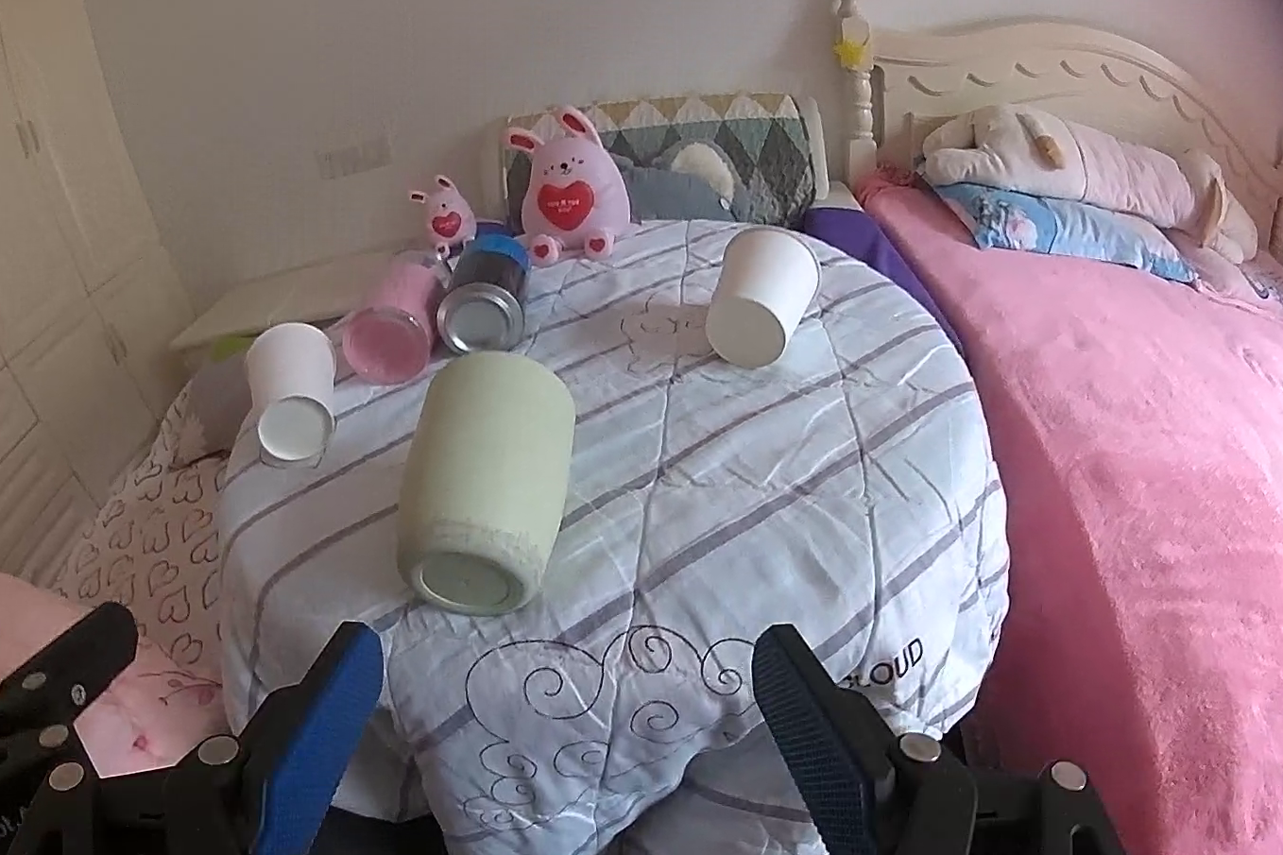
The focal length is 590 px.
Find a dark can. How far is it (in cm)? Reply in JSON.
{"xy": [478, 309], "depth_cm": 40.5}
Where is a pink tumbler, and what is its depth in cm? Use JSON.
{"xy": [388, 338], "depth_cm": 40.8}
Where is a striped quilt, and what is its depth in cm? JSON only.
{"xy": [583, 735], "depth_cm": 23.4}
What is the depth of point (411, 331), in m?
0.40
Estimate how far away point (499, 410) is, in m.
0.25
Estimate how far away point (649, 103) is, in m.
1.09
